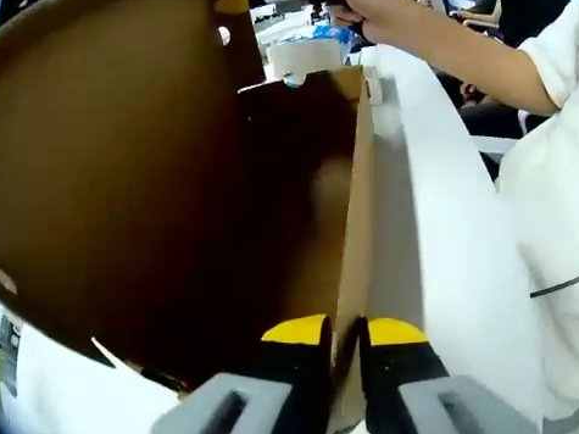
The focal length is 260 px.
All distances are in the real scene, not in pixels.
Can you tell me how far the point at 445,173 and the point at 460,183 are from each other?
1.9cm

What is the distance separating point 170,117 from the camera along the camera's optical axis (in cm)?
18.3

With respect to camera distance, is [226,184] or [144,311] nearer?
[144,311]

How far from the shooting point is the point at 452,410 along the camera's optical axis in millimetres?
42

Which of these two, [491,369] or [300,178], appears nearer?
[491,369]

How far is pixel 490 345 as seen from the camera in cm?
11.1

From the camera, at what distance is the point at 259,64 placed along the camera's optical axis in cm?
27.4

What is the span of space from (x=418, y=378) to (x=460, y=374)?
9.8 centimetres

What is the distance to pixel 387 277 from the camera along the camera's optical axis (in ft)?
0.574

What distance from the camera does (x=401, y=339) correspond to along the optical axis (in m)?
0.081

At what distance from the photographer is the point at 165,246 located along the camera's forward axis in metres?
0.173

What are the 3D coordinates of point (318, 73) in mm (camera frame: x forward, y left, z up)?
(240, -26, 151)

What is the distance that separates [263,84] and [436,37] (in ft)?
0.637

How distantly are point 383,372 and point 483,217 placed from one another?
0.567 feet

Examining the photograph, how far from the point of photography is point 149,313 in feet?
0.490

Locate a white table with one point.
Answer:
(450,226)

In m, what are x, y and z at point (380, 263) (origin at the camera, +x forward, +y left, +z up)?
(0.184, -0.068, -0.036)

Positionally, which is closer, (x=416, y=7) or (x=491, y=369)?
(x=491, y=369)
